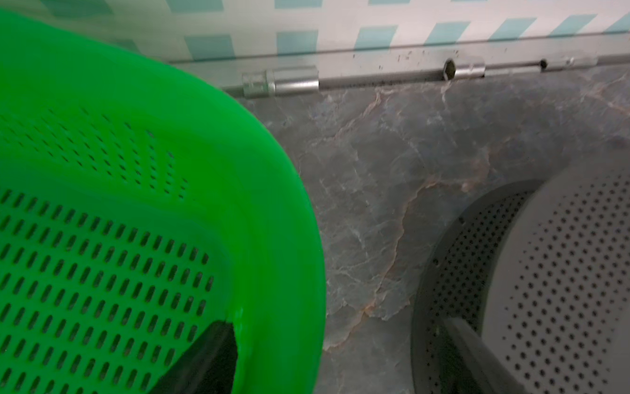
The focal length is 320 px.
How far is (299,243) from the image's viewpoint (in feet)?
0.312

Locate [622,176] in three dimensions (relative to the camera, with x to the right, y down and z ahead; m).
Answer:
(0.141, -0.009, 0.137)

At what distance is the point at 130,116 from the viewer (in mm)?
107

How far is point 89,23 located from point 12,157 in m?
0.082

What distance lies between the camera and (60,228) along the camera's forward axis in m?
0.165

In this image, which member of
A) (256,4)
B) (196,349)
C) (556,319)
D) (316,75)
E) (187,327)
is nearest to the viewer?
(196,349)

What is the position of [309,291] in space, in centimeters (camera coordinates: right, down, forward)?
(-0.1, 2.5, 9.4)

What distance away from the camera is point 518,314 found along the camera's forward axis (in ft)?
0.412

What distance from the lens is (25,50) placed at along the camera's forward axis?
0.096 meters

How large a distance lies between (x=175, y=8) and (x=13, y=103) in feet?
0.322

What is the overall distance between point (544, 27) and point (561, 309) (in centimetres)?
22.7

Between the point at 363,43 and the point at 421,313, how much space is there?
7.05 inches

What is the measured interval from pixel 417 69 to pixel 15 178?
0.243 metres

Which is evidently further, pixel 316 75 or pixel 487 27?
pixel 487 27

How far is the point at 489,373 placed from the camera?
77 millimetres

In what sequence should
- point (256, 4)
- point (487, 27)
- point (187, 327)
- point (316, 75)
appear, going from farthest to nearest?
1. point (487, 27)
2. point (316, 75)
3. point (256, 4)
4. point (187, 327)

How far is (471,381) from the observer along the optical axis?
3.15 inches

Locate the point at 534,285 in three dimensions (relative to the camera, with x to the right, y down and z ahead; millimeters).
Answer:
(89, 33, 127)

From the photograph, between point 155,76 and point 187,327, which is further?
point 187,327

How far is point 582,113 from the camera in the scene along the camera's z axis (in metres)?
0.219

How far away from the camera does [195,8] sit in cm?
18.3

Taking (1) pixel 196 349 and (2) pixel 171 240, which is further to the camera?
(2) pixel 171 240

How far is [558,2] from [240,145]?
10.52 inches
